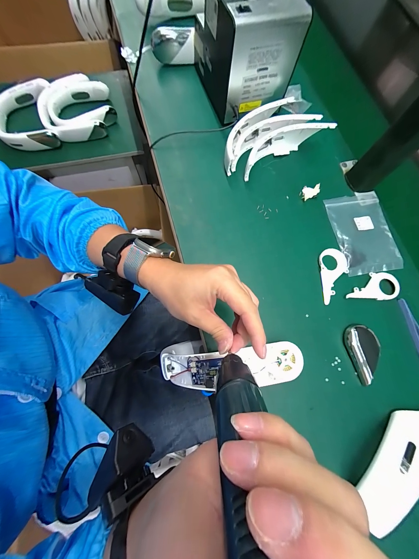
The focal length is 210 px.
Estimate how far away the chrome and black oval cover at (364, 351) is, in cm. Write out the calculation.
Endpoints: (346, 327), (371, 384)
Actual size ≈ 9.3 cm
Size in pixels = √((371 − 346)² + (384 − 327)²) = 62 px
Distance from the camera = focal length × actual size / size in pixels = 210 × 9.3 / 62 = 31.5 cm
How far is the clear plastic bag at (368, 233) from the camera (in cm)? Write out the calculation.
Endpoints: (355, 193), (383, 271)
Actual size ≈ 14.8 cm
Size in pixels = √((383 − 355)² + (271 − 193)²) = 83 px
Distance from the camera = focal length × actual size / size in pixels = 210 × 14.8 / 83 = 37.4 cm
